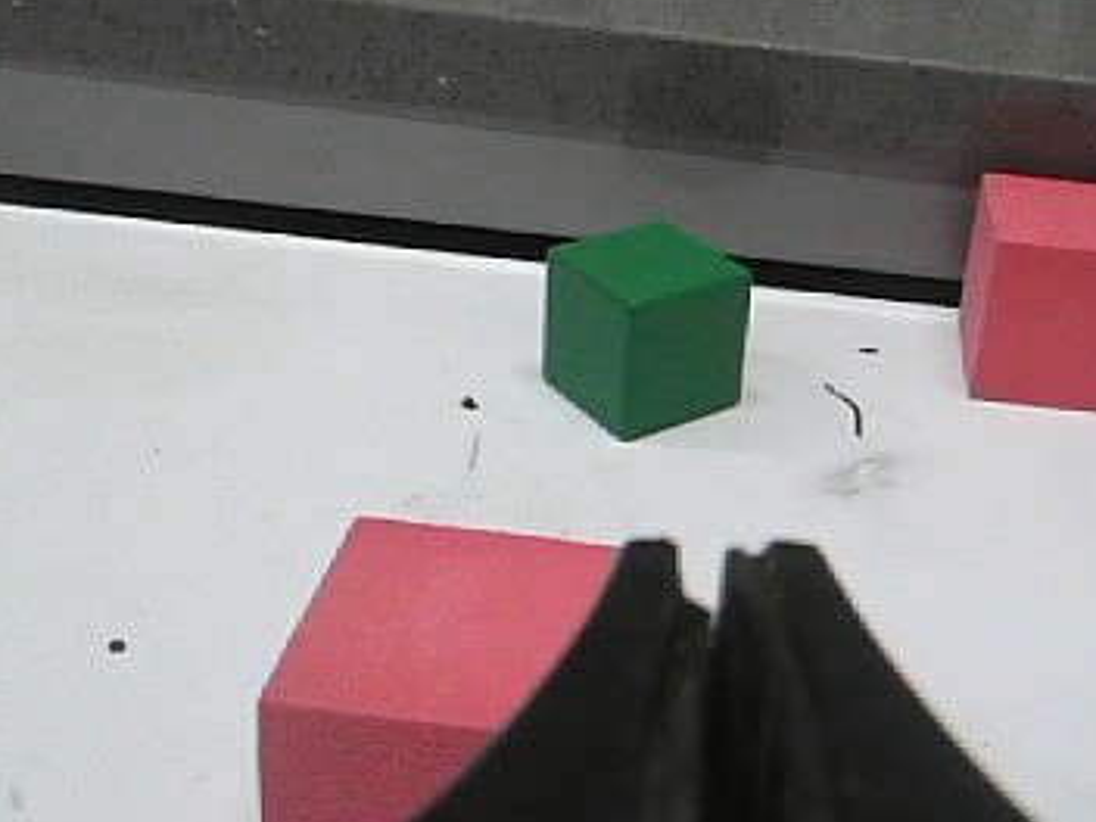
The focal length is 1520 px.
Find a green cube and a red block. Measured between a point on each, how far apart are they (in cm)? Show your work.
Green cube: at (649, 309), depth ≈ 46.5 cm
Red block: at (1069, 278), depth ≈ 50.2 cm
Gap across the image ≈ 13.6 cm
Depth gap = 50.2 − 46.5 = 3.7 cm
Distance = √(gap across the image² + depth gap²) = √(13.6² + 3.7²) = 14.1 cm
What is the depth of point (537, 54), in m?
0.559
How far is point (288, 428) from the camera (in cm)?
47.2
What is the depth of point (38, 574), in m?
0.399
